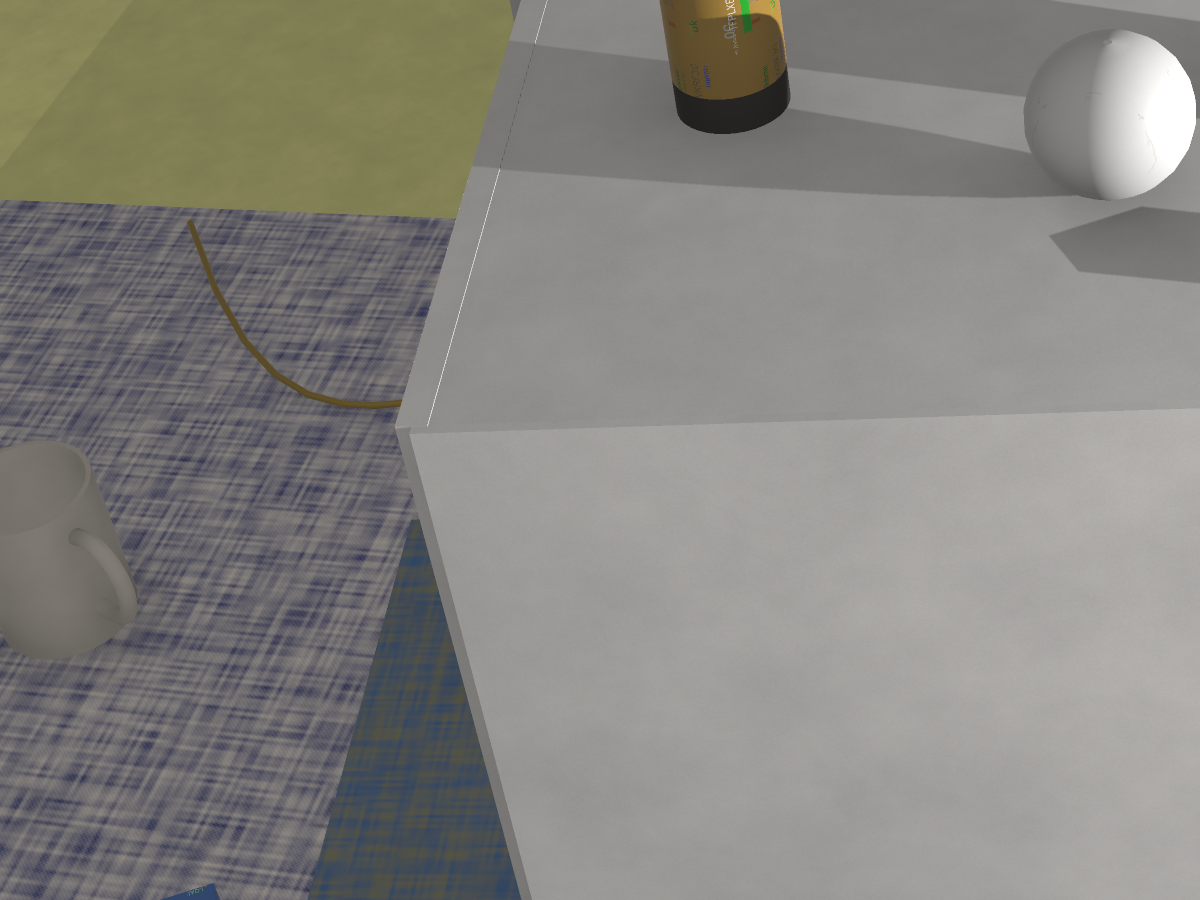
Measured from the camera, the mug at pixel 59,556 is 1.37 m away.
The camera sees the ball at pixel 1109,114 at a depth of 0.79 m.
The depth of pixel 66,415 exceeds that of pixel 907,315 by 0.79 m.
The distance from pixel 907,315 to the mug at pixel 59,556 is 0.70 m.
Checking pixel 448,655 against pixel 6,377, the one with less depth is pixel 448,655.
